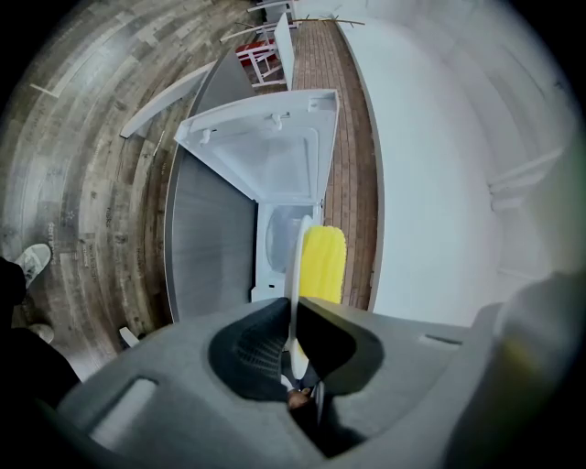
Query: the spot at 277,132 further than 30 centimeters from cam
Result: no
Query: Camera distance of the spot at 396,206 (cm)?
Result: about 74.5 centimeters
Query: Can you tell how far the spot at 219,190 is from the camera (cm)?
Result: about 30.7 centimeters
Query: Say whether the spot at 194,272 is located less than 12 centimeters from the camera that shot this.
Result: no
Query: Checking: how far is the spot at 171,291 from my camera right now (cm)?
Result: about 19.0 centimeters
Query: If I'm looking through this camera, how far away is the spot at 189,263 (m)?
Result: about 0.232 meters
